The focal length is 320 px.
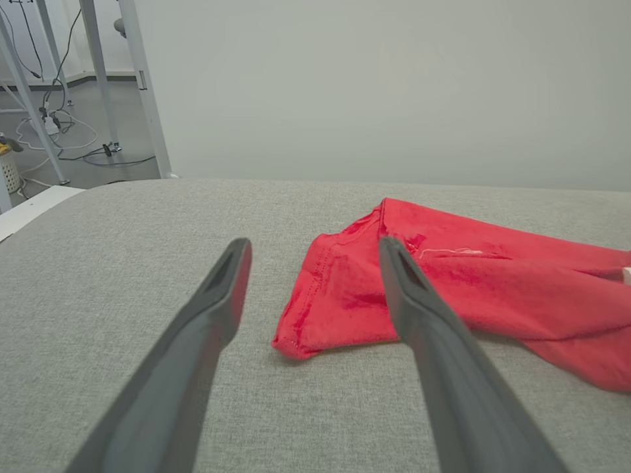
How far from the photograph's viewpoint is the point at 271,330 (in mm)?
227

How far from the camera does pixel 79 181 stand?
3.911 feet

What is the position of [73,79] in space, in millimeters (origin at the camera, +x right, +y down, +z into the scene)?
(-1951, -1265, 2399)

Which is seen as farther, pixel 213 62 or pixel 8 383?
pixel 213 62

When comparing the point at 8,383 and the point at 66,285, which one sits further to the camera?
the point at 66,285

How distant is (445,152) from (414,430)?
0.571 meters

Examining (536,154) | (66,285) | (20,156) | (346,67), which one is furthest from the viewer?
(20,156)

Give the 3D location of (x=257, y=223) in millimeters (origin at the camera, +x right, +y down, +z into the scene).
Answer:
(-60, -15, 333)

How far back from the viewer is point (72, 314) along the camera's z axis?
23.5cm

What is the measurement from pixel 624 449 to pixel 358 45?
0.577 m

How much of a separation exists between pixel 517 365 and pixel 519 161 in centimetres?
56.0

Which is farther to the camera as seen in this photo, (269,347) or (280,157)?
(280,157)

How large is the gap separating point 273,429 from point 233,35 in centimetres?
58.8

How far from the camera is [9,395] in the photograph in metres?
0.185

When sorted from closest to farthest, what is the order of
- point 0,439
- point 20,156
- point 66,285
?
1. point 0,439
2. point 66,285
3. point 20,156

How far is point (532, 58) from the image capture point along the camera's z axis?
529 mm

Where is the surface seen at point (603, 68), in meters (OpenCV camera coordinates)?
(0.490, -0.286, 0.533)

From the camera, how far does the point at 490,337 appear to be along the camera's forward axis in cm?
22.7

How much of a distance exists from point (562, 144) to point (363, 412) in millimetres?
681

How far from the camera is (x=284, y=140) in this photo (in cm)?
64.2

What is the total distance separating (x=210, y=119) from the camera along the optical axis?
24.55 inches

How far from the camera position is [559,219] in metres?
0.365

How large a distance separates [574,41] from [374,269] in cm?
58.1
